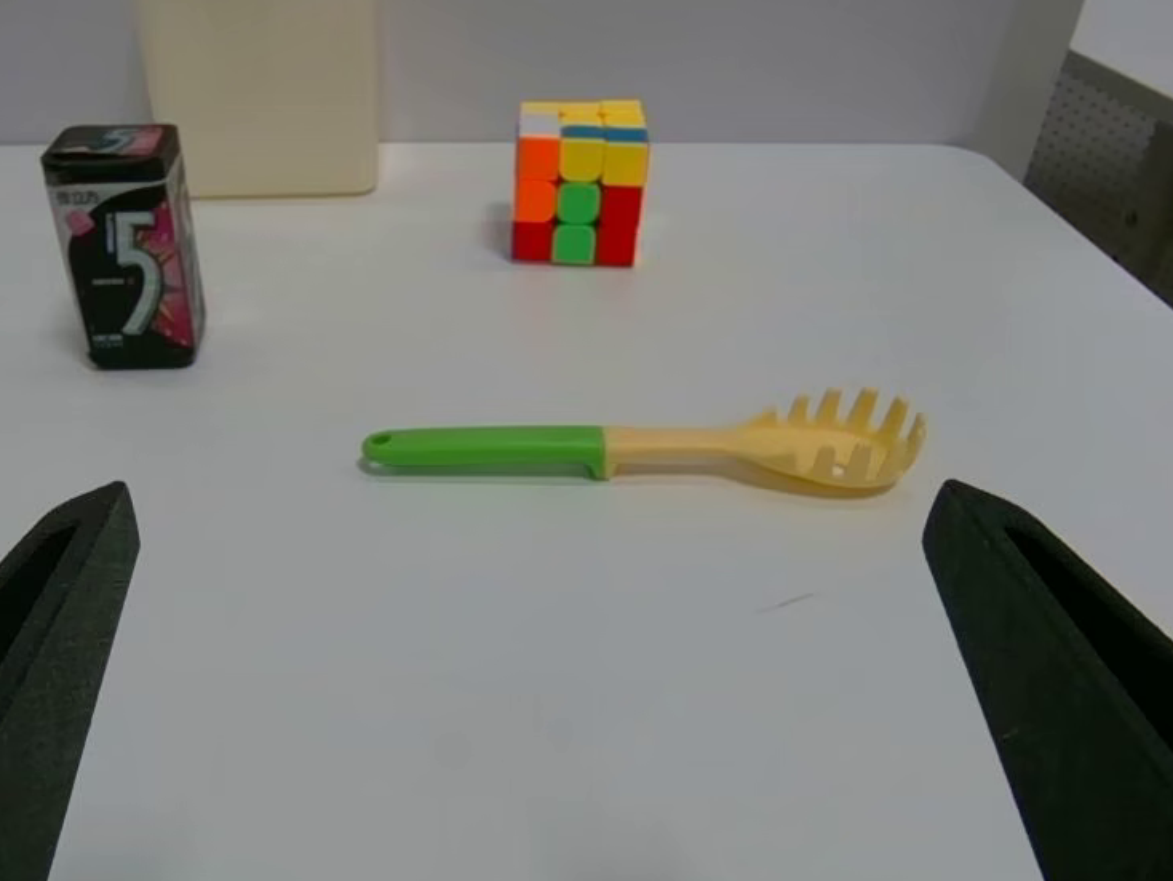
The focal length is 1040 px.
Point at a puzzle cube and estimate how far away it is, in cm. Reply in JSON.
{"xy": [582, 139], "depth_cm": 43.0}
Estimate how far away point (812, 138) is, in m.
0.598
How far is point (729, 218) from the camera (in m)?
0.504
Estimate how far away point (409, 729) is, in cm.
25.3
